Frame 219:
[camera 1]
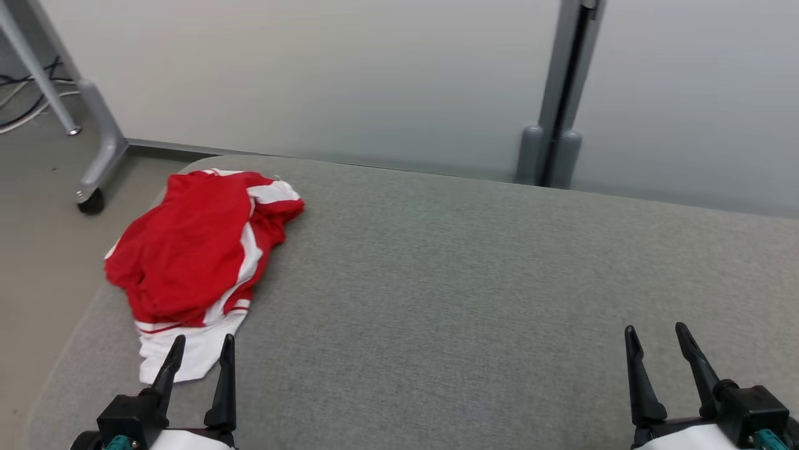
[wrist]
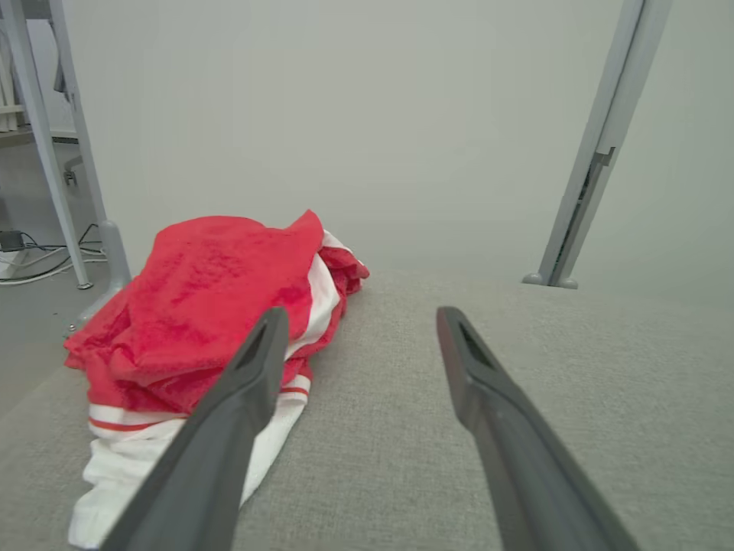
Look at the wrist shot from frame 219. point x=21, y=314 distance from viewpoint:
931 mm
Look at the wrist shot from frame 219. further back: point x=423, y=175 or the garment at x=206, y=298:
Point x=423, y=175
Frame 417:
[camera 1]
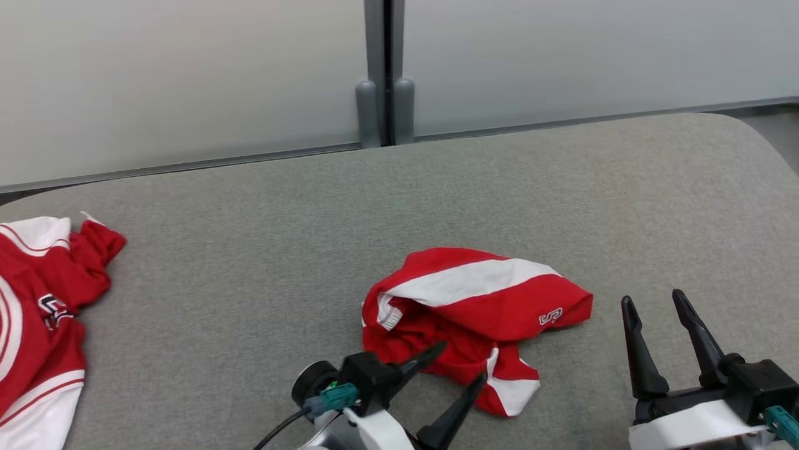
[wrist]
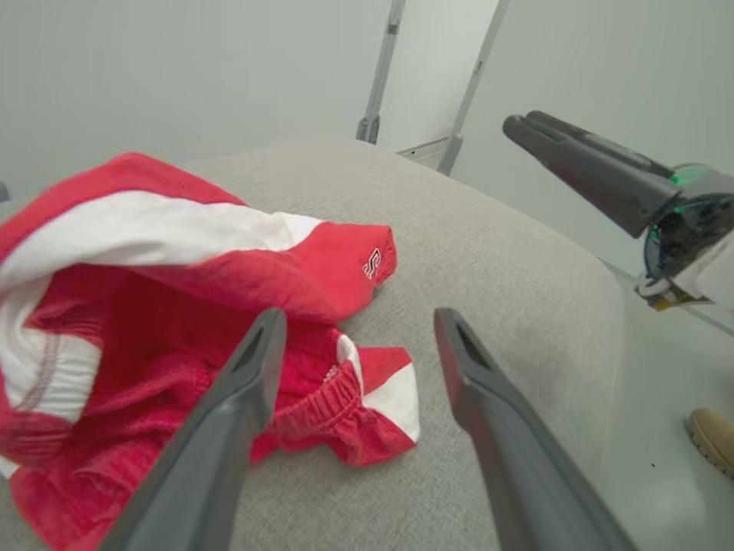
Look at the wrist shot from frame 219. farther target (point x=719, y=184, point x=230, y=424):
Point x=719, y=184
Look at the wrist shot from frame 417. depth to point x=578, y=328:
361 mm
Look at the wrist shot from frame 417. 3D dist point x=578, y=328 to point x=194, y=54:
757 mm
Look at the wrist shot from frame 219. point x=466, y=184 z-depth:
719 mm
